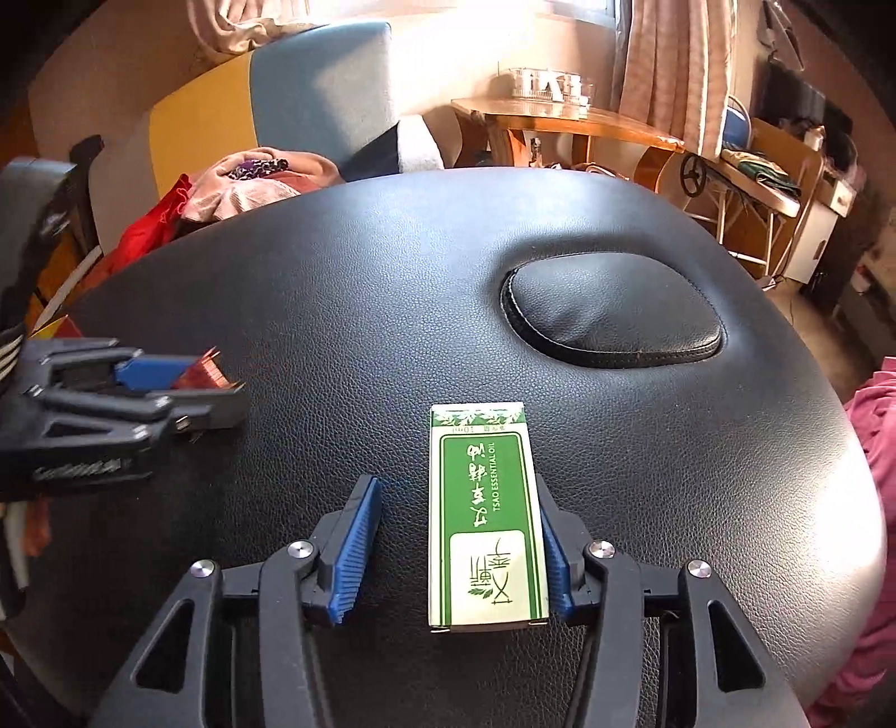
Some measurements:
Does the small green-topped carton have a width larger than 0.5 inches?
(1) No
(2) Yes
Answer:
(2) Yes
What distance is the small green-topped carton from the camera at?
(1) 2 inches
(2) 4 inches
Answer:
(2) 4 inches
